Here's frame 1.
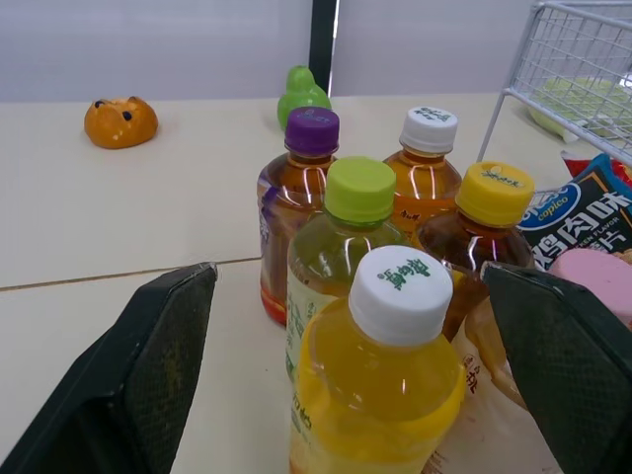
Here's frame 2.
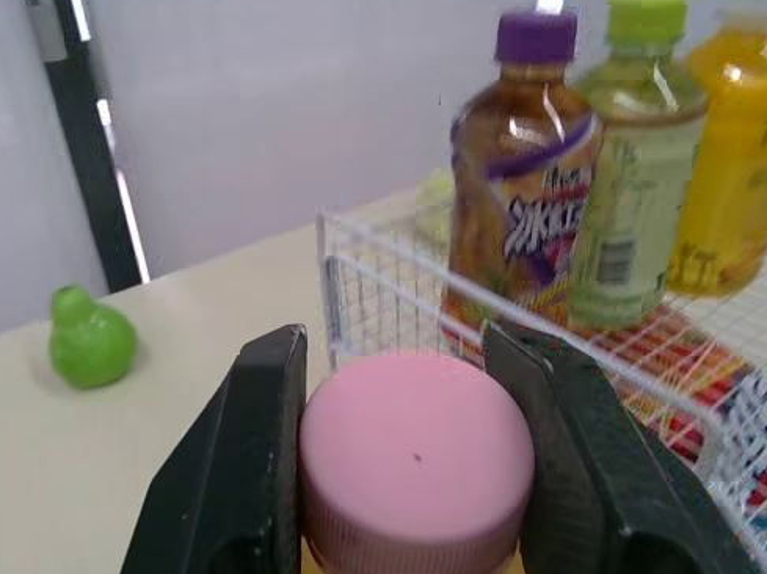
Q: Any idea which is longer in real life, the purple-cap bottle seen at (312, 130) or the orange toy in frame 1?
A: The orange toy
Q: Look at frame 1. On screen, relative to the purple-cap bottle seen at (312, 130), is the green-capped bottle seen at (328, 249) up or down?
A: Down
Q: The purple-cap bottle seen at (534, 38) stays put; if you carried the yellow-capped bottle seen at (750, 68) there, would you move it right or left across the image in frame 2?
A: Left
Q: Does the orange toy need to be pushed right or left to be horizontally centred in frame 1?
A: Right
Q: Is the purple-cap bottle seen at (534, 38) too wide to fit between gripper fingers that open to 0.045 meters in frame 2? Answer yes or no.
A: No
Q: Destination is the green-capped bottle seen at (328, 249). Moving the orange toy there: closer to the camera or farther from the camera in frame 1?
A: Closer
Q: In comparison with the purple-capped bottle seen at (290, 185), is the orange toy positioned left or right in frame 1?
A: Left
